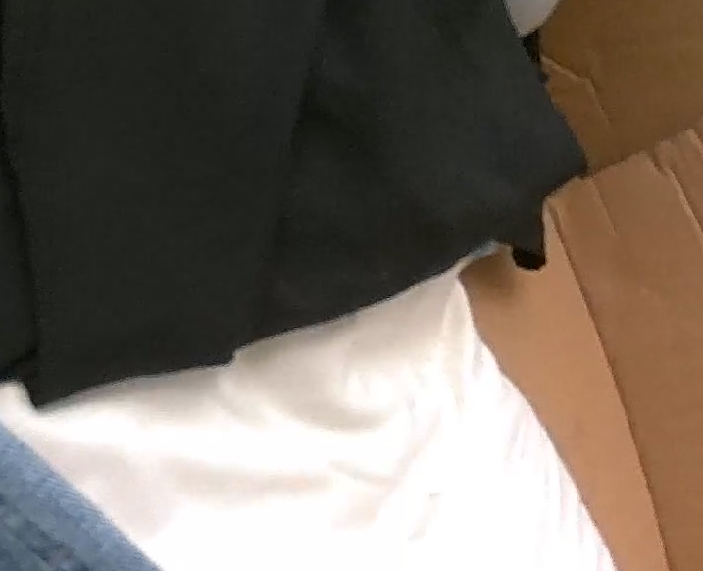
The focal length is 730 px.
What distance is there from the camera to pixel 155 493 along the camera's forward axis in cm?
16.0

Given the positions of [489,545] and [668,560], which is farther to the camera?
[668,560]

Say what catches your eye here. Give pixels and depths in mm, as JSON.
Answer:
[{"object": "cream bedsheet", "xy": [364, 459], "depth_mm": 209}]

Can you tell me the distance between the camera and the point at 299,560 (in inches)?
7.10

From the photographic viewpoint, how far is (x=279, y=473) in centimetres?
18.6

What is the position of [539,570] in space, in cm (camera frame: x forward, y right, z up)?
(25.6, 7.5, -10.4)

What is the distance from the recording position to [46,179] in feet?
0.47

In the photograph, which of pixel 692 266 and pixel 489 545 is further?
pixel 692 266

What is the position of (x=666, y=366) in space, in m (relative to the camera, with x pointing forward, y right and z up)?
(0.377, 0.177, -0.037)

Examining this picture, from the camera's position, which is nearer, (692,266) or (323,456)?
(323,456)

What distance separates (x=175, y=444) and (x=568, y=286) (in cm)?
27.6

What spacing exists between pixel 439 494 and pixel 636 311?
0.692 ft

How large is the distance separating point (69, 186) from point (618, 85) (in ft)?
1.03

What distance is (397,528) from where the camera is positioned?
0.685 ft

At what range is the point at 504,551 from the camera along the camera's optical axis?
9.49 inches

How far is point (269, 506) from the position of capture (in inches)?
7.09

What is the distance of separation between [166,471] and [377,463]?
72 mm

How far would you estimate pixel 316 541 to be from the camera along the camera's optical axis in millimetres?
187
